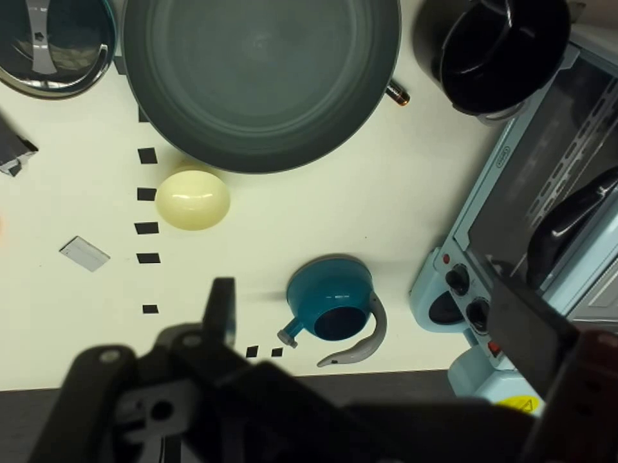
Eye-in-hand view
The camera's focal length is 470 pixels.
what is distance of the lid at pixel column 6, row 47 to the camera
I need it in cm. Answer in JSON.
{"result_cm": 39.8}
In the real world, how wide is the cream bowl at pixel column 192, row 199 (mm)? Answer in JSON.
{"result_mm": 80}
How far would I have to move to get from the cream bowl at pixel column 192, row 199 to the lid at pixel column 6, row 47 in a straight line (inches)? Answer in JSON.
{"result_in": 8.8}
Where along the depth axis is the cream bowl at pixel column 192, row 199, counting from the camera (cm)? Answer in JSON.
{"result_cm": 53.1}
